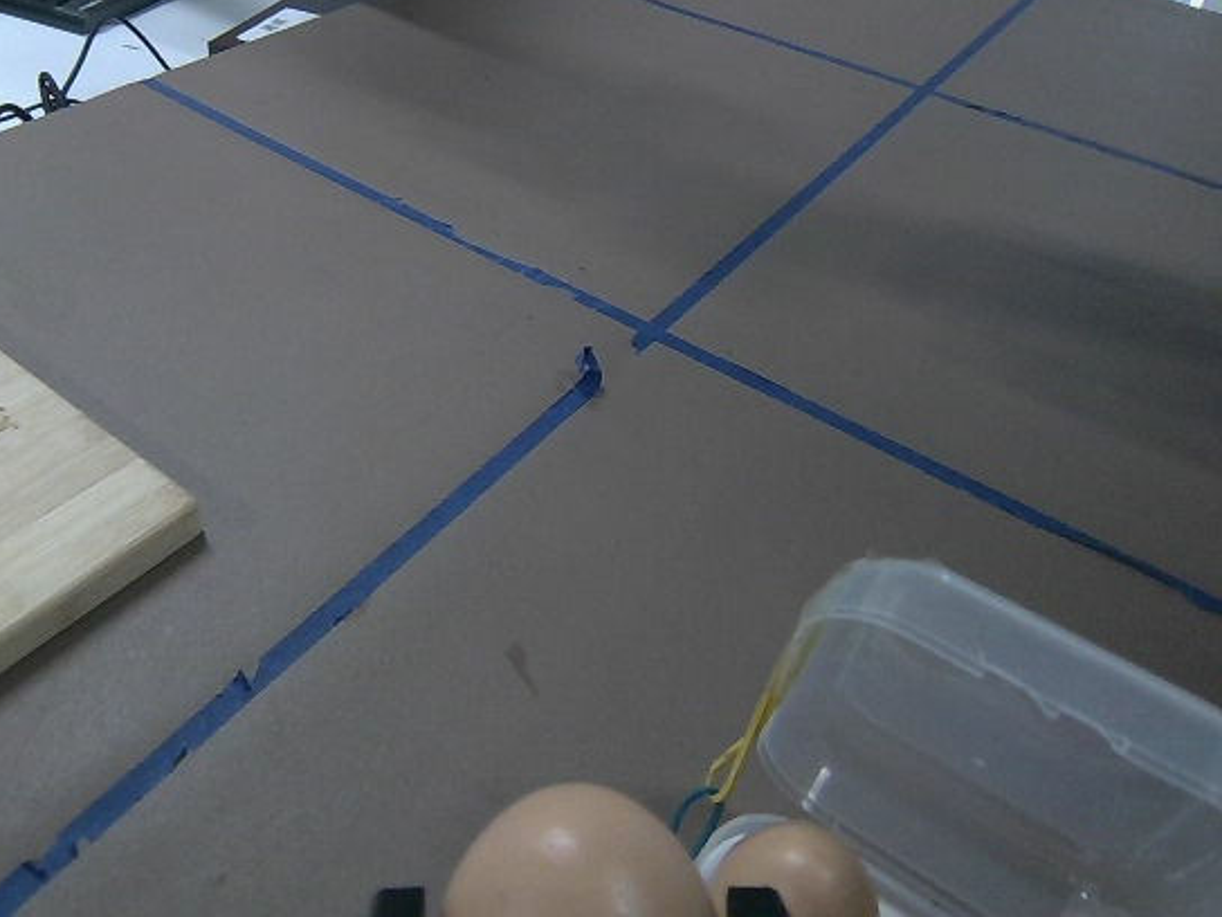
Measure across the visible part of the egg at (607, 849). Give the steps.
Actual size ≈ 3.2 cm
Edge pixels: (468, 849), (684, 849)
Apparent size = 684 − 468 = 216 px
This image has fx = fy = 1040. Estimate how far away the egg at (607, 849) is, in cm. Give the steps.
Distance from the camera = focal length × actual size ÷ apparent size = 1040 × 3.2 ÷ 216 = 15.4 cm
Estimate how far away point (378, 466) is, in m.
0.437
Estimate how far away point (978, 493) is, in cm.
45.2
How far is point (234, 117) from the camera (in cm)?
67.0
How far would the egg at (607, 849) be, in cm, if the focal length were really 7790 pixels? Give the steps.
Distance from the camera = focal length × actual size ÷ apparent size = 7790 × 3.2 ÷ 216 = 115.4 cm
